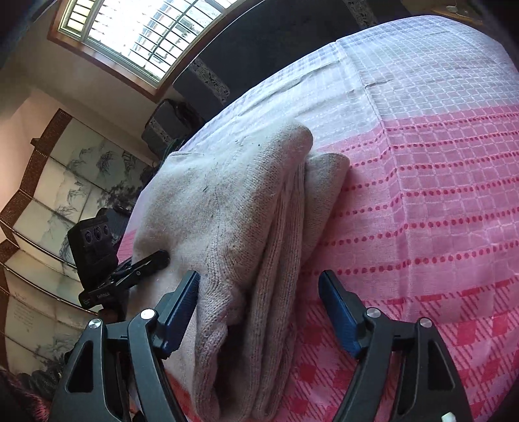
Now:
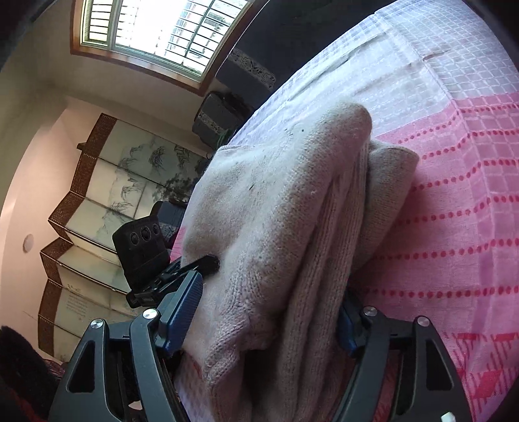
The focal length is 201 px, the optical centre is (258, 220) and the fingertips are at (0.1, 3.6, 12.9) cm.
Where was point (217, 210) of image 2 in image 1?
[170, 211]
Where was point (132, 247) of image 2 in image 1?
[86, 245]
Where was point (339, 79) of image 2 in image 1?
[288, 99]
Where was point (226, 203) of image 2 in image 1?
[179, 204]
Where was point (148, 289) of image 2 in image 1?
[102, 285]
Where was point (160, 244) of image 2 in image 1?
[109, 244]
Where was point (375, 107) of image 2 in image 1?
[314, 126]
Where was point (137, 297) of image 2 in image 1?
[91, 295]
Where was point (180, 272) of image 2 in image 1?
[133, 267]
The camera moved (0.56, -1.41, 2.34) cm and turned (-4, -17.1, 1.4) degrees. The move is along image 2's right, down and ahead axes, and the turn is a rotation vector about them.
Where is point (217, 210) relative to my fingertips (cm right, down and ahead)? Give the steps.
Same point in image 1: (170, 211)
Lens distortion: too large to triangulate
Depth ≈ 18.8 cm
Right of the camera = (x − centre x) × depth ÷ focal length = (217 − 258) × 18.8 ÷ 201 = -3.8 cm
Down from the camera = (y − centre y) × depth ÷ focal length = (210 − 220) × 18.8 ÷ 201 = -0.9 cm
From the fingertips = (right, down, depth) − fingertips = (-3.8, -0.9, 18.8) − (0.1, 3.6, 12.9) = (-3.9, -4.5, 5.9) cm
Would closing now pinch that exact spot? no
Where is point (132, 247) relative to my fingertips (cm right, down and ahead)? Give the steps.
Same point in image 1: (86, 245)
Lens distortion: too large to triangulate
Depth ≈ 21.6 cm
Right of the camera ≈ -16.0 cm
Down from the camera ≈ 3.4 cm
From the fingertips = (right, down, depth) − fingertips = (-16.0, 3.4, 21.6) − (0.1, 3.6, 12.9) = (-16.1, -0.2, 8.7) cm
Would closing now pinch that exact spot? no
